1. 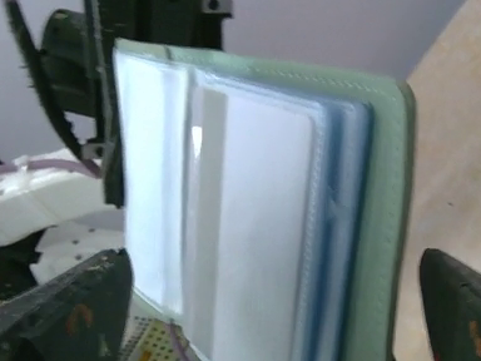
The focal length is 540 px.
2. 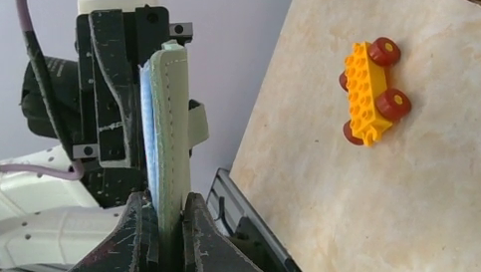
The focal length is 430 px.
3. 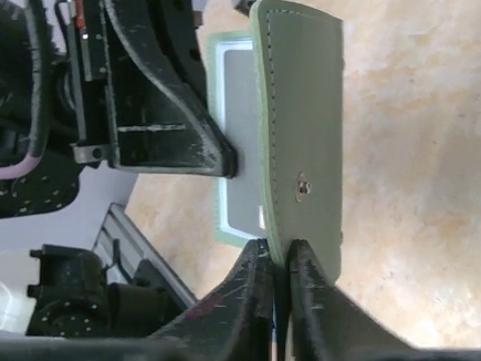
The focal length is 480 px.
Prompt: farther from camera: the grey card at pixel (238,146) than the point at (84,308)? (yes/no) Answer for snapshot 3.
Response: No.

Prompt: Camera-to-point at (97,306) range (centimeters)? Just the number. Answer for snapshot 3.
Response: 47.9

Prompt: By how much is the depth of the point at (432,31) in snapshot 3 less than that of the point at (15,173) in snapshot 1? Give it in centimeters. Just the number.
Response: 15.4

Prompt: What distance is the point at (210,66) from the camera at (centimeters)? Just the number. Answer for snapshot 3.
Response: 23.3

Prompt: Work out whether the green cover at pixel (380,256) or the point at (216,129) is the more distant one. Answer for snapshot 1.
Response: point at (216,129)

